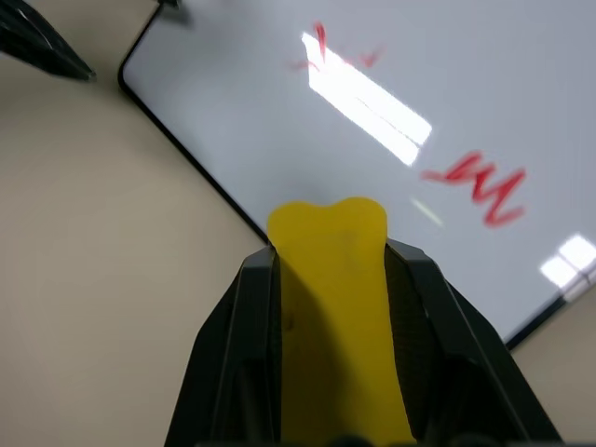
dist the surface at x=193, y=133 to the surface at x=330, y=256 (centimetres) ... 17
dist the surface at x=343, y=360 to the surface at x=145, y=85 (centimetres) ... 23
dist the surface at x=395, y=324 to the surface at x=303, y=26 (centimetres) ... 17
